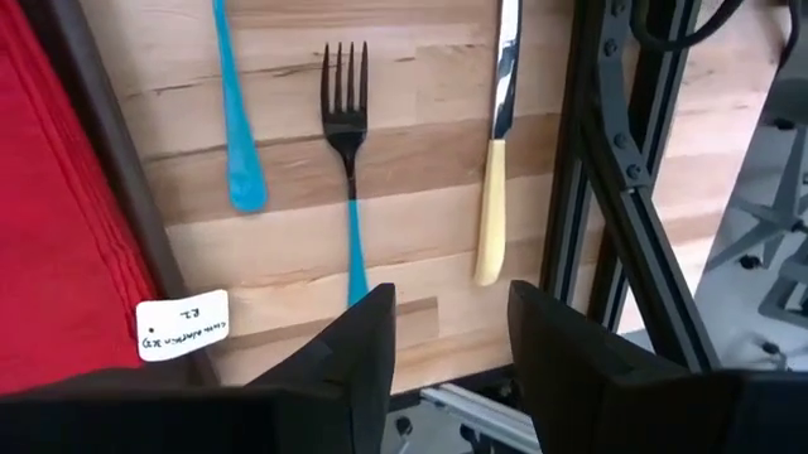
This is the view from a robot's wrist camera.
**Question:** I need to know which of the bright blue handle at pixel (245, 175) and the soft red cloth at pixel (73, 276) is closer to the gripper fingertips.
**Answer:** The bright blue handle

**Question:** Is the dark fork at pixel (344, 119) on the gripper's line, within 1.1 in?
**Answer:** Nope

**Question:** Is it a move to the right to line the TCP up with the cream-yellow handle at pixel (493, 218)?
**Answer:** Yep

**Question:** How far past the fingertips, in the pointing direction, is the dark fork at pixel (344, 119) in inches?
**Answer:** Roughly 5.9 in

**Question:** remaining gripper advance to the cream-yellow handle at pixel (493, 218) in inches?
**Answer:** Roughly 7.0 in

